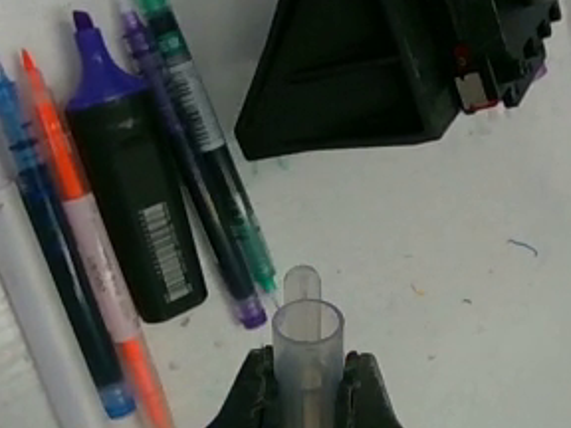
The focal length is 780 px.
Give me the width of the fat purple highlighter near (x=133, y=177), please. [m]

0.024 m.

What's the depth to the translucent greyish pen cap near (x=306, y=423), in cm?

10.4 cm.

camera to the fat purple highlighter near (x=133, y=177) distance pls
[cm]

23.5 cm.

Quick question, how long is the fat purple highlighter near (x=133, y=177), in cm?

9.7 cm.

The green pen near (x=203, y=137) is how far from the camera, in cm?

25.5 cm.

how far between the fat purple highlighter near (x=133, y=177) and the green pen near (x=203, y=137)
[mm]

30 mm.

